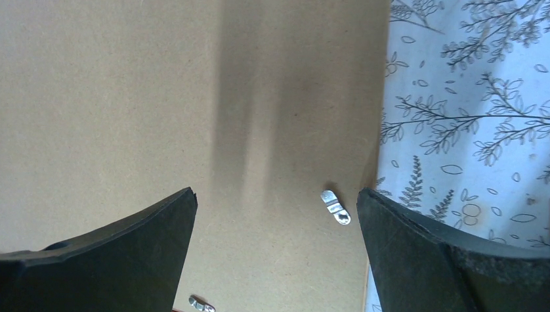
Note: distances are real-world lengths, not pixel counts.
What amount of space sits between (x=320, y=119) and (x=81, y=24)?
17.9cm

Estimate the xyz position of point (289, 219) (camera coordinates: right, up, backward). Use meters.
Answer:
(0.010, -0.043, -0.192)

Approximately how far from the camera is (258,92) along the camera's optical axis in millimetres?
176

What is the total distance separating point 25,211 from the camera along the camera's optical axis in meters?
0.29

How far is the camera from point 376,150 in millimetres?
166

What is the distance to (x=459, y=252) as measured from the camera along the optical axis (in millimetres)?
66

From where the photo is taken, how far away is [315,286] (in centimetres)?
19.9

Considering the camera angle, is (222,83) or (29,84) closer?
(222,83)

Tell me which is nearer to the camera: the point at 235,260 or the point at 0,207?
the point at 235,260

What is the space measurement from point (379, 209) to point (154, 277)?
90 mm

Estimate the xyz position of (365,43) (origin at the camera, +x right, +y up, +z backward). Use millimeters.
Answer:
(49, 60, -152)

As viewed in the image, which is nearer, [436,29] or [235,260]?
[436,29]

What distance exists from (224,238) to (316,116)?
11.3 centimetres

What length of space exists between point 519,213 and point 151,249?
183 mm

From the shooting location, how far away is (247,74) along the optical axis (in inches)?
6.91

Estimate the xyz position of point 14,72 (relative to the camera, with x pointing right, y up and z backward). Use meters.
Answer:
(-0.216, 0.069, -0.235)

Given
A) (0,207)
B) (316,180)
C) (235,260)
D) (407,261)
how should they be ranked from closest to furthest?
1. (407,261)
2. (316,180)
3. (235,260)
4. (0,207)

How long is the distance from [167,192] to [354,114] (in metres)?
0.15

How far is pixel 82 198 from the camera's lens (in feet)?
0.83

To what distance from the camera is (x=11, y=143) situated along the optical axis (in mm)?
263

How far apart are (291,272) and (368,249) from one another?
87mm

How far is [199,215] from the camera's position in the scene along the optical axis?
8.40 inches

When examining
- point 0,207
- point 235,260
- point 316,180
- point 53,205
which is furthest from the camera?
point 0,207
